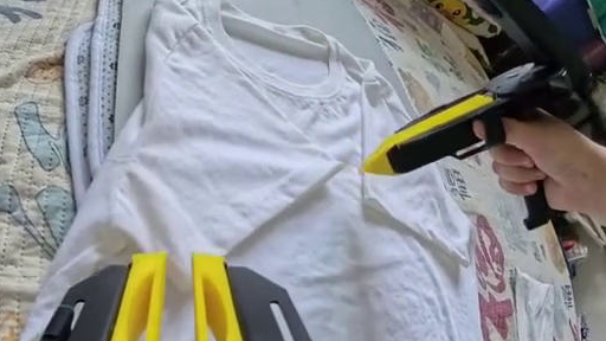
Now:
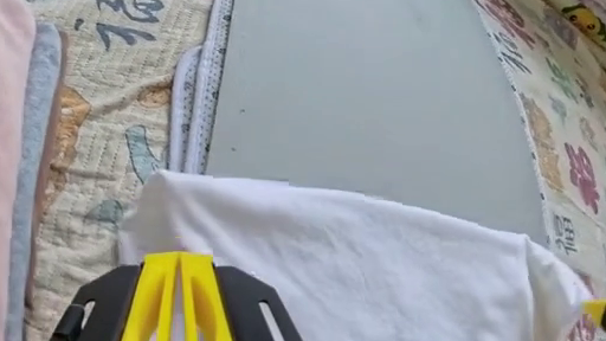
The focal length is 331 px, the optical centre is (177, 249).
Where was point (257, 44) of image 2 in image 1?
[152, 19]
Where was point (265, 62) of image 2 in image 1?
[163, 34]
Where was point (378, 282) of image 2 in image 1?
[312, 238]
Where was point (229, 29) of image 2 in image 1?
[121, 6]
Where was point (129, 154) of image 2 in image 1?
[21, 133]
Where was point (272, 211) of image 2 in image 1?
[195, 175]
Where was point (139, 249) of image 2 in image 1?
[45, 237]
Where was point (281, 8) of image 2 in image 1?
out of view
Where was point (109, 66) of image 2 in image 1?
out of view
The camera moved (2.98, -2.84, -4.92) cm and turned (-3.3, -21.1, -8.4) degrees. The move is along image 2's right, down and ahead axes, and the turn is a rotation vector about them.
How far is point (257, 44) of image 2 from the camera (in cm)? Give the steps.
In image 1: (152, 19)
Lens distortion: too large to triangulate
Depth by eye ~ 32.3 cm
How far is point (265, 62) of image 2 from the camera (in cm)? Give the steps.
In image 1: (163, 34)
Lens distortion: too large to triangulate
Depth by eye ~ 31.5 cm
